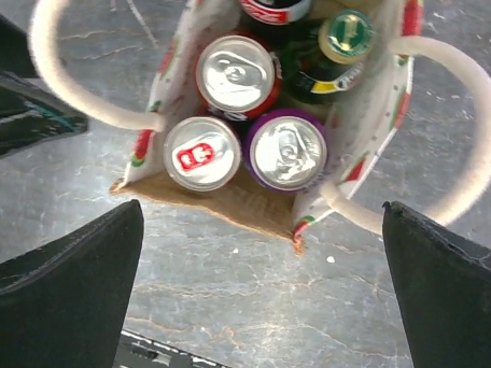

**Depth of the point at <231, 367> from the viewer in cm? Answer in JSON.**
{"value_cm": 45.9}

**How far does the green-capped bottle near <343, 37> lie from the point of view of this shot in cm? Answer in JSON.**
{"value_cm": 22.2}

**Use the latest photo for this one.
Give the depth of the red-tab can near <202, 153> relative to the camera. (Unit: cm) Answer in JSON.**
{"value_cm": 28.9}

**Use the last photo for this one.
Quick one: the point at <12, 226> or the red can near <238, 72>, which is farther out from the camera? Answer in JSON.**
{"value": "point at <12, 226>"}

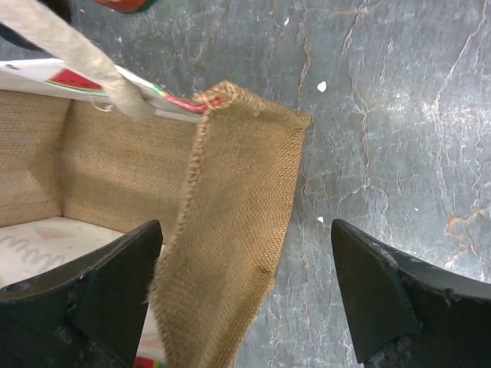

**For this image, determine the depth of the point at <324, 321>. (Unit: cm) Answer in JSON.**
{"value_cm": 24.2}

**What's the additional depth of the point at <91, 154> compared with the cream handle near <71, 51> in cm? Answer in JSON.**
{"value_cm": 19.2}

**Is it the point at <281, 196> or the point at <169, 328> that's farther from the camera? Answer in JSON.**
{"value": "point at <281, 196>"}

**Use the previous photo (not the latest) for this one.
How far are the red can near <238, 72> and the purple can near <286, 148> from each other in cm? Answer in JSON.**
{"value_cm": 6.4}

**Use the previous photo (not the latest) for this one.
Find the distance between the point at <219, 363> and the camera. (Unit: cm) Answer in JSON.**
{"value_cm": 45.9}

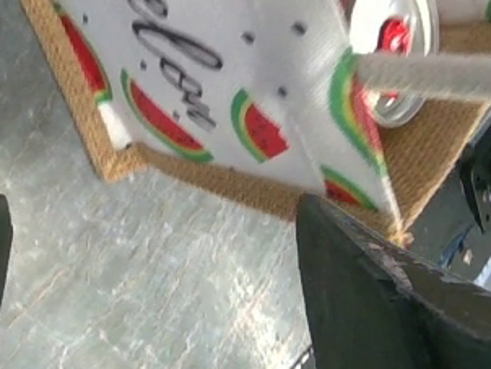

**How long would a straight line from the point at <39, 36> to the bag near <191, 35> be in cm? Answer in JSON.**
{"value_cm": 9.0}

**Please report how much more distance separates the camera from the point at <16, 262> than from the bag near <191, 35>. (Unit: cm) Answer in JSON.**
{"value_cm": 6.5}

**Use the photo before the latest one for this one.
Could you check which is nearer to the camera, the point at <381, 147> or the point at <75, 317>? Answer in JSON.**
{"value": "point at <75, 317>"}

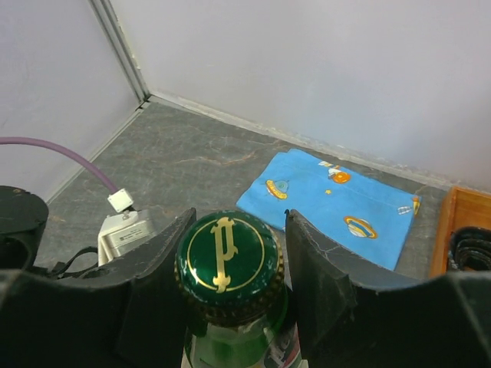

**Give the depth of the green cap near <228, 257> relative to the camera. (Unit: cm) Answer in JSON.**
{"value_cm": 9.5}

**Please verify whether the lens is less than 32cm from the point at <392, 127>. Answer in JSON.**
{"value": false}

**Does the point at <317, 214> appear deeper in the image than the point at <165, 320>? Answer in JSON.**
{"value": true}

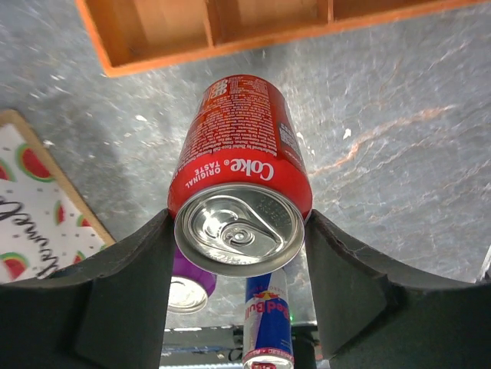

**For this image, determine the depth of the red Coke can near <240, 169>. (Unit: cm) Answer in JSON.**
{"value_cm": 11.1}

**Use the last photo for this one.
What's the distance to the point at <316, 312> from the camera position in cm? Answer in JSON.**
{"value_cm": 12.7}

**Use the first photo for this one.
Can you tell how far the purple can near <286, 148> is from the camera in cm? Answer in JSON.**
{"value_cm": 30.4}

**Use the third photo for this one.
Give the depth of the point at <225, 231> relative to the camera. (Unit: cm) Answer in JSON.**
{"value_cm": 35.2}

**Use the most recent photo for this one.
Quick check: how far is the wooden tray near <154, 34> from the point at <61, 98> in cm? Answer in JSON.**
{"value_cm": 11.8}

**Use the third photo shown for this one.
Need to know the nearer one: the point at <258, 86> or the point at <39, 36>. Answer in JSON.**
{"value": "point at <258, 86>"}

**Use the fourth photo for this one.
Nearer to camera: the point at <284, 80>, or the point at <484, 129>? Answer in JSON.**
{"value": "point at <484, 129>"}

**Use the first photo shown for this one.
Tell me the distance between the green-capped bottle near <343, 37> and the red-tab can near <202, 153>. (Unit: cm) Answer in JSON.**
{"value_cm": 12.0}

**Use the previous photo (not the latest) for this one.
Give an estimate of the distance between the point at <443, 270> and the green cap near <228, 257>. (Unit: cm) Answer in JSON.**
{"value_cm": 44.1}

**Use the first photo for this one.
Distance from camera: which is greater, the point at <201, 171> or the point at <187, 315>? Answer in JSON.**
{"value": "point at <187, 315>"}

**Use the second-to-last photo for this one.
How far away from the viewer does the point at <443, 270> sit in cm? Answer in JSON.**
{"value_cm": 41.8}

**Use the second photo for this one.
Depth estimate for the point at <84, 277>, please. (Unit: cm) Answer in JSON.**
{"value_cm": 8.3}

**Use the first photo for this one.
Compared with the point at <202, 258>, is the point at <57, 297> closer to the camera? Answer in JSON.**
{"value": true}

